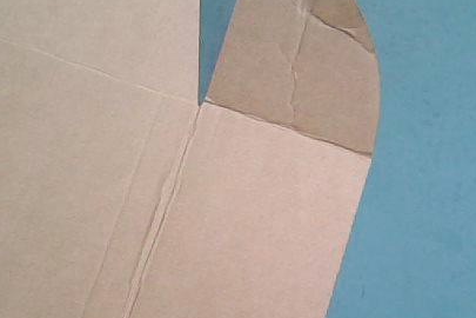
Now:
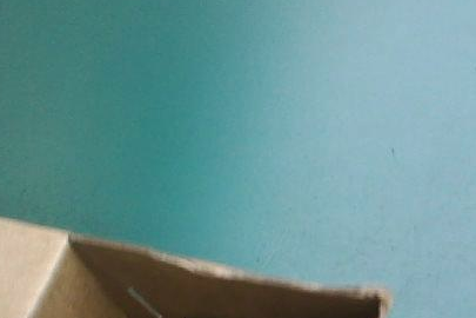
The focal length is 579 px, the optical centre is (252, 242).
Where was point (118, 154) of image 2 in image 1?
out of view
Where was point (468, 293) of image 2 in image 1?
[417, 6]
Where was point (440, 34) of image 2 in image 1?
out of view
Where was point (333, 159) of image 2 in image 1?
out of view
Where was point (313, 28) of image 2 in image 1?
out of view
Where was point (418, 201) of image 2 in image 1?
out of view
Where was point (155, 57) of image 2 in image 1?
out of view
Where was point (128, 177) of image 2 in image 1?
out of view
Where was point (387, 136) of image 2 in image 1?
out of view
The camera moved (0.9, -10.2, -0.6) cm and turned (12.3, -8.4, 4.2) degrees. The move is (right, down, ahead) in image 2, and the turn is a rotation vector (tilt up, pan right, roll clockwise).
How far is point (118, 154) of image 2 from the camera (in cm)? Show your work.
Match in image 1: out of view, so can't triangulate
Depth by eye ≈ 41.5 cm
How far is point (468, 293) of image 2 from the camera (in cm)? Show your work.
Match in image 1: (417, 6)
Lens distortion: small
Corrected for the turn = (417, 6) rotated by (-12.3, 8.4, -4.2) degrees = (486, 119)
Parallax in y = 119 - 293 = -174 px
Pixels from centre = 119 - 242 = -123 px
Depth = (focal length × move down - pixels from centre × move ahead) / parallax = (579 × (-10.2) - (-123) × (-0.6)) / (-174) = (-5905.8 - 73.8) / (-174) = -5979.6 / (-174) = 34.4 cm
